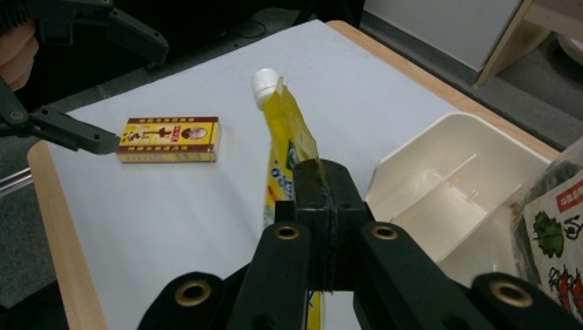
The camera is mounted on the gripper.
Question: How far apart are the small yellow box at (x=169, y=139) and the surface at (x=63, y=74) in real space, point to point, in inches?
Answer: Roughly 47.0 in.

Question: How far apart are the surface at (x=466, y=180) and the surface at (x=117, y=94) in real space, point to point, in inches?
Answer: Roughly 60.2 in.

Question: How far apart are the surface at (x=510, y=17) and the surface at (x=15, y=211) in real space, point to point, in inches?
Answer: Roughly 78.5 in.

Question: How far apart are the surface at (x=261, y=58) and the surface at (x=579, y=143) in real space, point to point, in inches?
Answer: Roughly 16.9 in.

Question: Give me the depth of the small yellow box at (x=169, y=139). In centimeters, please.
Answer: Roughly 37.2 cm.

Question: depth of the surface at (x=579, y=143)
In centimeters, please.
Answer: Roughly 20.3 cm.

